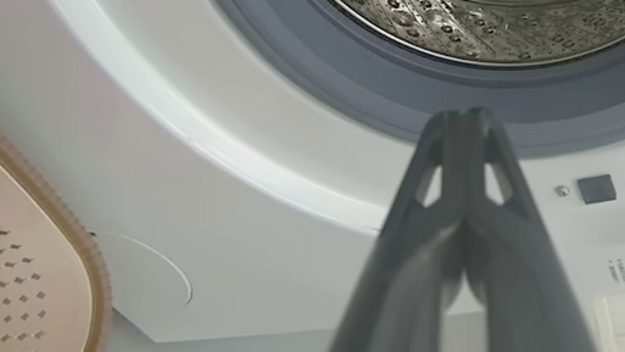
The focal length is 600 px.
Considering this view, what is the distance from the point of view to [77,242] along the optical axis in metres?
0.47

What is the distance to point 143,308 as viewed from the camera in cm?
60.7

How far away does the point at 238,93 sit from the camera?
40.3cm

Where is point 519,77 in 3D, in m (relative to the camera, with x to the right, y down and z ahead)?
(0.137, -0.065, 0.384)

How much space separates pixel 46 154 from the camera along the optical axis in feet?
1.55

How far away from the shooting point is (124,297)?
0.60 m

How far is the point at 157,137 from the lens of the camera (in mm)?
423

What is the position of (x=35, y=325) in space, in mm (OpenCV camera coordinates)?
(-186, 101, 487)

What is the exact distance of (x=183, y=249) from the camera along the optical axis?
0.52m

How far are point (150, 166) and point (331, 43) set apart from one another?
15.4 cm

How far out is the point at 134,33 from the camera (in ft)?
1.28

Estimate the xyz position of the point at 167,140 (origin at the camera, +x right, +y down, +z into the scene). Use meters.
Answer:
(-0.091, -0.024, 0.424)

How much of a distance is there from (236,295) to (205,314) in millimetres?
55

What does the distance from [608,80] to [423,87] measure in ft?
0.40

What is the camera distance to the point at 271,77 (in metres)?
0.39

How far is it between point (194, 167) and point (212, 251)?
0.10 meters

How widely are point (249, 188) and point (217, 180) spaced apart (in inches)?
0.86

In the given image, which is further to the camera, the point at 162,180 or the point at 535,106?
the point at 162,180

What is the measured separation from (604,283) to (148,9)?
1.149 ft
